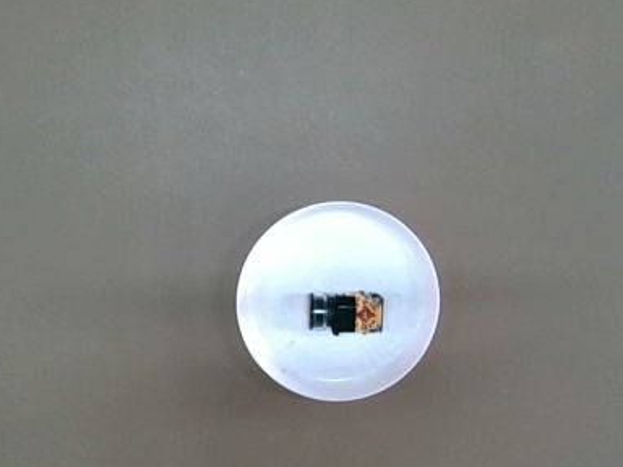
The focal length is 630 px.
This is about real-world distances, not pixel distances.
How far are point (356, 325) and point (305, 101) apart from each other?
20.6cm

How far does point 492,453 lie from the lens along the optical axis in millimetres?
605

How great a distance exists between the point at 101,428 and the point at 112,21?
0.376 metres

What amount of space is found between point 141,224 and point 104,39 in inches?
6.52

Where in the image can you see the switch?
[348, 313]

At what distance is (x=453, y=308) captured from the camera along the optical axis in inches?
23.38

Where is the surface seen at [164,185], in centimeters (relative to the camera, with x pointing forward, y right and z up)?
(57.2, -13.4, 4.3)

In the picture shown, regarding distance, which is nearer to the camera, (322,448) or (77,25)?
(77,25)

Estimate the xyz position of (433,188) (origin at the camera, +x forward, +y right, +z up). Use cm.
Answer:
(58.5, 11.2, 4.0)

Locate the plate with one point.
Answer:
[335, 244]

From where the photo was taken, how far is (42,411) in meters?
0.580

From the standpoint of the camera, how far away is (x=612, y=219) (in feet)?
1.952

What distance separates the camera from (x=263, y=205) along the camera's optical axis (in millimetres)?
578

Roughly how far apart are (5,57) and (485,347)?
513 millimetres

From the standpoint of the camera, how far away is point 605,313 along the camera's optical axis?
0.601 metres

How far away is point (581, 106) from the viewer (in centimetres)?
58.6

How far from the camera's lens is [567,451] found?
23.97 inches

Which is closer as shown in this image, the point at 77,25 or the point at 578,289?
the point at 77,25
